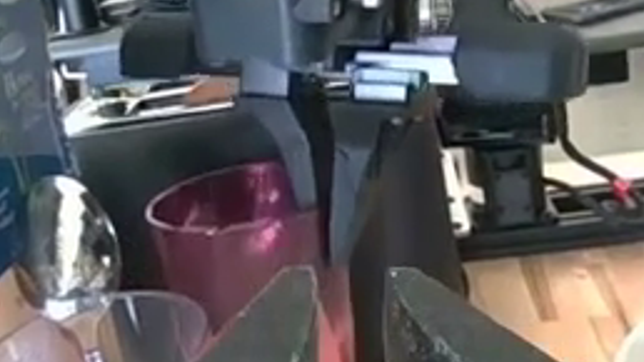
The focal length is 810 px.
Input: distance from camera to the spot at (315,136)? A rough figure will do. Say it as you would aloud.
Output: Thirty-three centimetres
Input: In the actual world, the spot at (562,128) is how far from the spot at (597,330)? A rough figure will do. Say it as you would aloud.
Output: Sixteen centimetres
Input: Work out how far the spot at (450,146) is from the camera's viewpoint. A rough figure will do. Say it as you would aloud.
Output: Sixty-one centimetres
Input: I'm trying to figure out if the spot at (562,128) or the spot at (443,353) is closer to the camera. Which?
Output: The spot at (443,353)
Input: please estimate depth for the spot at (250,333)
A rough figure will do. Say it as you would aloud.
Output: Eight centimetres
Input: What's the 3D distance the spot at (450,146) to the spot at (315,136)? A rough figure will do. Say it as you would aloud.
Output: Thirty centimetres
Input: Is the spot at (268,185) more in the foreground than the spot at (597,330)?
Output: Yes
